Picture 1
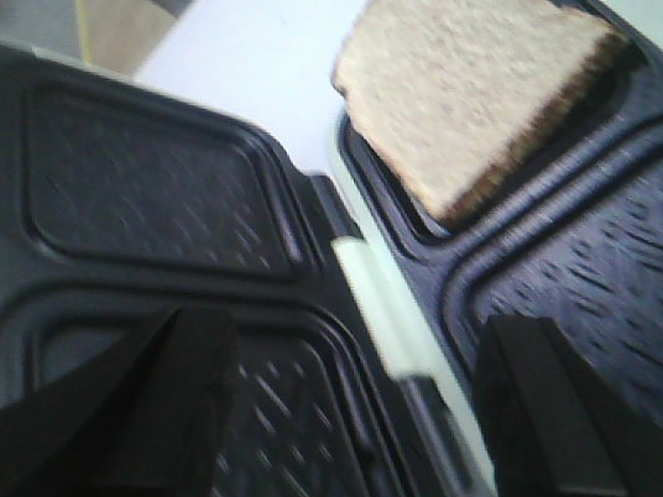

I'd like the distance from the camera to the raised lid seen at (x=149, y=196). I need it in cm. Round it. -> 26 cm
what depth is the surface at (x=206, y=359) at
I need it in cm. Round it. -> 10 cm
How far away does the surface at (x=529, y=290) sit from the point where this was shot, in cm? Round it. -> 24 cm
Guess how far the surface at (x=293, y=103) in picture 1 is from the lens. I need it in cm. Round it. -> 48 cm
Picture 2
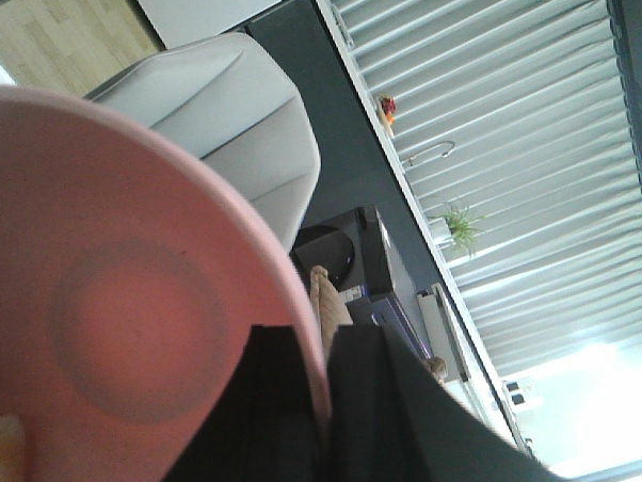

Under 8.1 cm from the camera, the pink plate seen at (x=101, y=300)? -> no
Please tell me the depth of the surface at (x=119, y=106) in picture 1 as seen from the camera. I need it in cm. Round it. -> 28 cm
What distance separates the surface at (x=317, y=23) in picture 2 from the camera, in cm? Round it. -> 284 cm
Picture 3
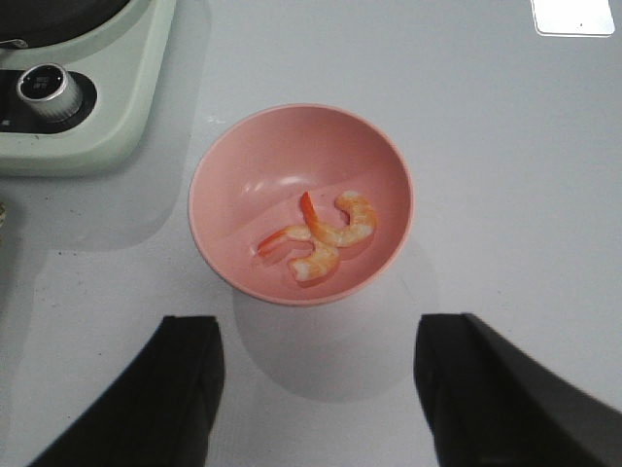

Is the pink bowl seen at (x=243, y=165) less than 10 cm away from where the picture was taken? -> no
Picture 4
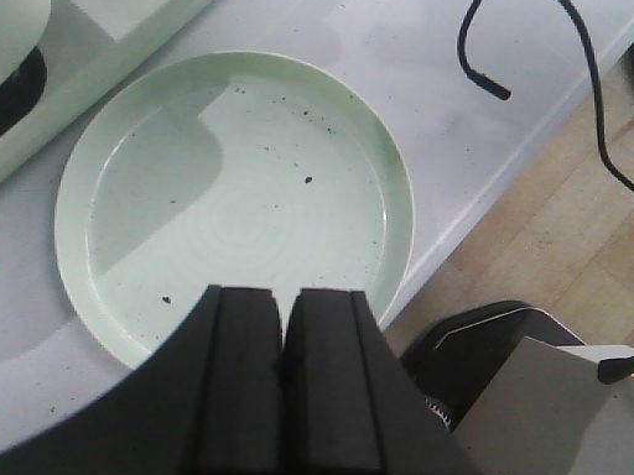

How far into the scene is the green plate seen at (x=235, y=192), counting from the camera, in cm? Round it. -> 33 cm
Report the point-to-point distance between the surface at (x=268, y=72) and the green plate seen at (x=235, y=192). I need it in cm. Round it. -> 7 cm
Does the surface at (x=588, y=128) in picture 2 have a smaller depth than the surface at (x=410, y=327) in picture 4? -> no
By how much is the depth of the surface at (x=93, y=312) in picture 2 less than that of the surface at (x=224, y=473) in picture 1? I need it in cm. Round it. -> 3 cm
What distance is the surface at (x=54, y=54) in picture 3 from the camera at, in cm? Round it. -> 34 cm
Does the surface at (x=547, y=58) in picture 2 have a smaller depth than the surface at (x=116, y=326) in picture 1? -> no
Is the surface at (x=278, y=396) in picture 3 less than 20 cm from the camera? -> no
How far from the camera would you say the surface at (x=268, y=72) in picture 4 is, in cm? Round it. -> 34 cm
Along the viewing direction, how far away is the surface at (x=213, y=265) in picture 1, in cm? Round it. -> 25 cm
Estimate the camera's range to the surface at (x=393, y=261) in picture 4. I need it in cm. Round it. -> 32 cm
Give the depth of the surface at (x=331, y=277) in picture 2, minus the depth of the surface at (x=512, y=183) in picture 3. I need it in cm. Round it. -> 154 cm
